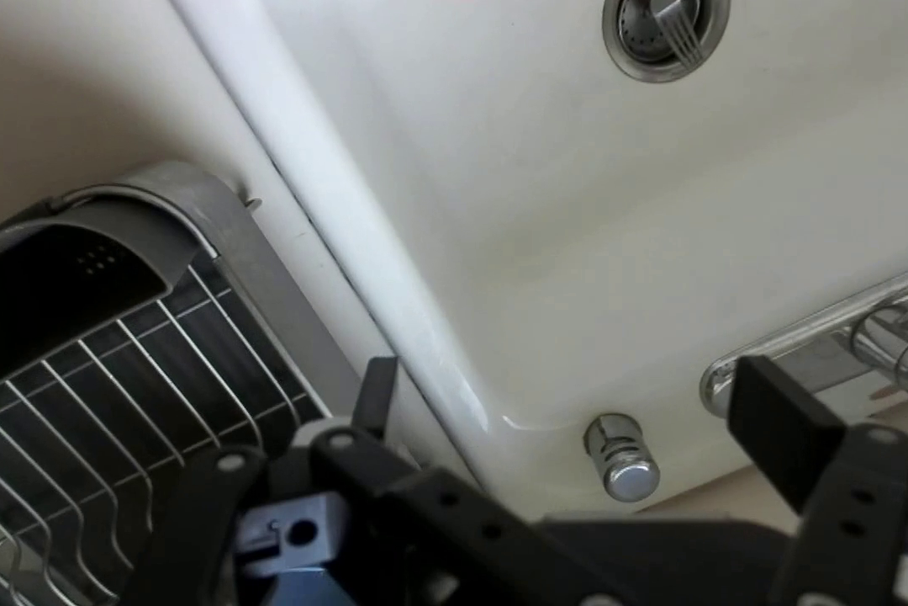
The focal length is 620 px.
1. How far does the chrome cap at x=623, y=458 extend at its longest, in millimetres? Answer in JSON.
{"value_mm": 66}
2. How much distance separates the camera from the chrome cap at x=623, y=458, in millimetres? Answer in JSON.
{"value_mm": 431}
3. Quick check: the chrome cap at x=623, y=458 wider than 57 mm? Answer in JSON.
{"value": false}
